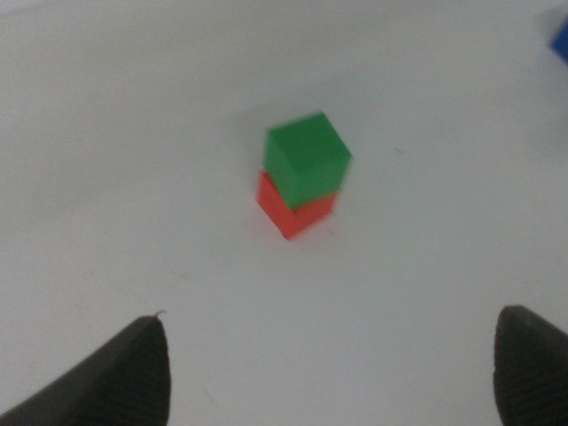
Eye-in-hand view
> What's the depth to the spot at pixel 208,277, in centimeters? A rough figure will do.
46
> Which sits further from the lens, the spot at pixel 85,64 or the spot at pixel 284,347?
spot at pixel 85,64
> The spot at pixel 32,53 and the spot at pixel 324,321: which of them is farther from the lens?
spot at pixel 32,53
